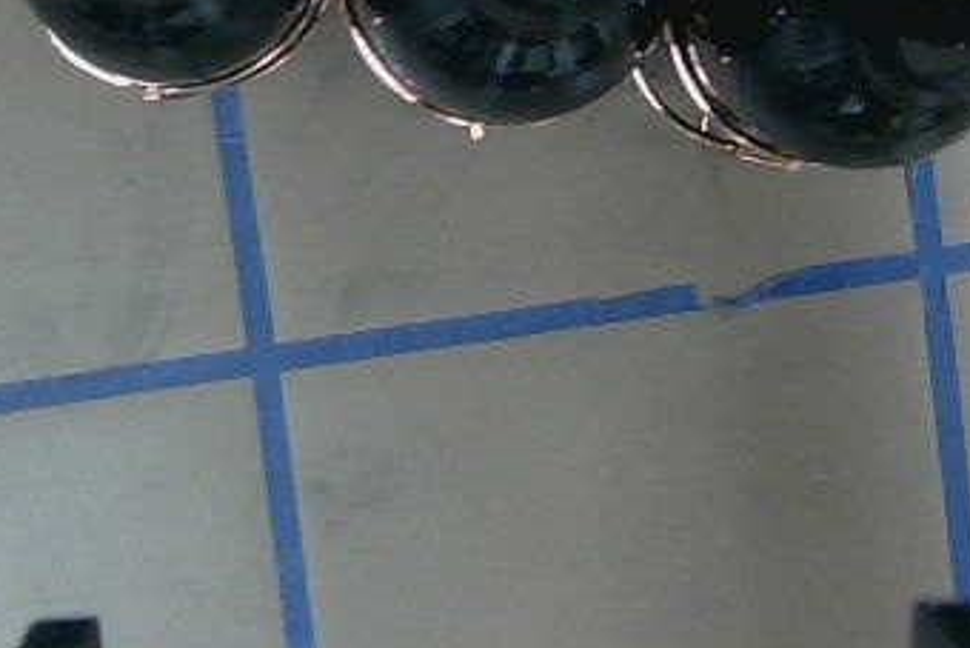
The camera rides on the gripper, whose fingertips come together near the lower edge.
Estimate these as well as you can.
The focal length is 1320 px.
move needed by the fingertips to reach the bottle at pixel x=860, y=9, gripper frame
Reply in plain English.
It needs 8.5 cm right, 7.7 cm up and 12.5 cm forward.
